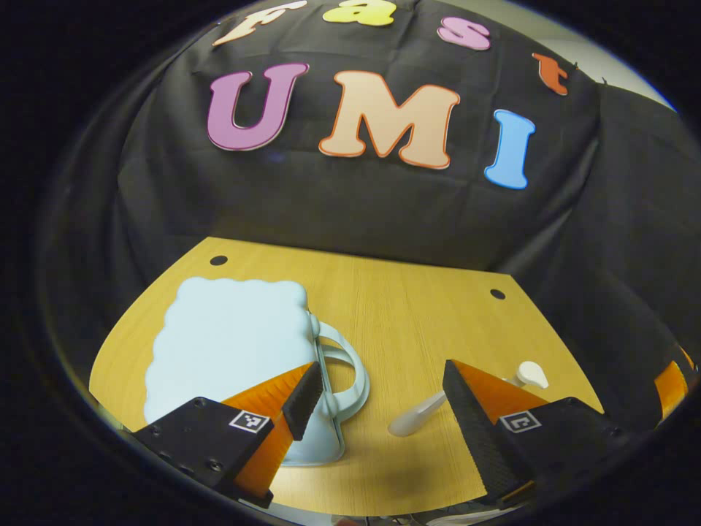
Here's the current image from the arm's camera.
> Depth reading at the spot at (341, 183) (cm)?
58cm
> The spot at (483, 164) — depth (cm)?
53cm
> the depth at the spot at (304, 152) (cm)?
53cm
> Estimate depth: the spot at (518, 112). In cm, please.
42cm
